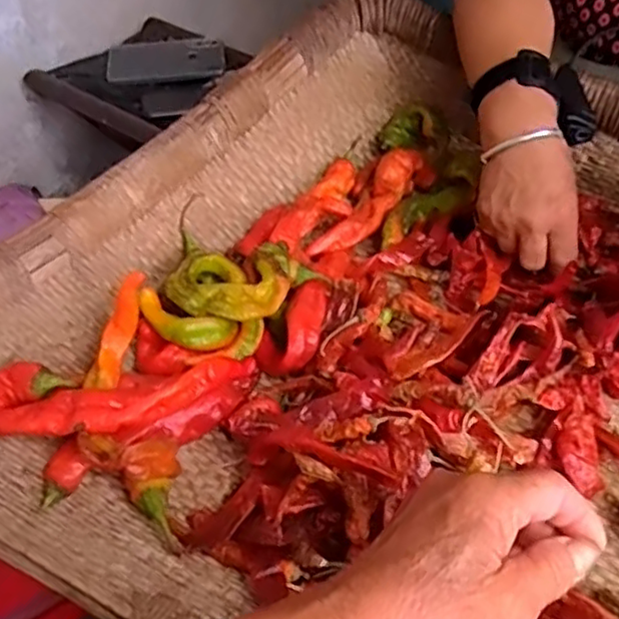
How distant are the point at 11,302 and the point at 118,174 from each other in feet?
0.41

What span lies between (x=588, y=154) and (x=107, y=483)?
0.52 meters

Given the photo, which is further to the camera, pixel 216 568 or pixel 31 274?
pixel 31 274

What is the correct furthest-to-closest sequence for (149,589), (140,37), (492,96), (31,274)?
(140,37)
(492,96)
(31,274)
(149,589)

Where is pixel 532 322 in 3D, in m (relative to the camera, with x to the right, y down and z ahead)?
(0.154, 0.009, 0.455)

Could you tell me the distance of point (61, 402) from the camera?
41.6 cm

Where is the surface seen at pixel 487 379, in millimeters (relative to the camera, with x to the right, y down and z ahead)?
(121, 47, 448)

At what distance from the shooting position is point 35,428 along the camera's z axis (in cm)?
39.9

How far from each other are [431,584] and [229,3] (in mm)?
1109

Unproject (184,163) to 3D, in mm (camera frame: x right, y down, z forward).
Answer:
(-102, -120, 541)

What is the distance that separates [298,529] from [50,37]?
2.641ft

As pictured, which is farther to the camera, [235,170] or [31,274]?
[235,170]

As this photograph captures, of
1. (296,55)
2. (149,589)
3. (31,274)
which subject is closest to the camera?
(149,589)

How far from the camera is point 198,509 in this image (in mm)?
421

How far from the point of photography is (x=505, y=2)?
56.4 centimetres

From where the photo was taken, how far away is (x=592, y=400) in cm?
47.1

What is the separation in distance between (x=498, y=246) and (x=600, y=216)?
13.2cm

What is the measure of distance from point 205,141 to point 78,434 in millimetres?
270

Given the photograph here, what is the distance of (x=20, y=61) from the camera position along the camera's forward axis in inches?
34.89

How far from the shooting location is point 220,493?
43.3cm

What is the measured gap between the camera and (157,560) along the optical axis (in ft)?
1.26

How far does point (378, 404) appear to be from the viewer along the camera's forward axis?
16.64 inches

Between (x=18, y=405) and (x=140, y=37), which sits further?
(x=140, y=37)
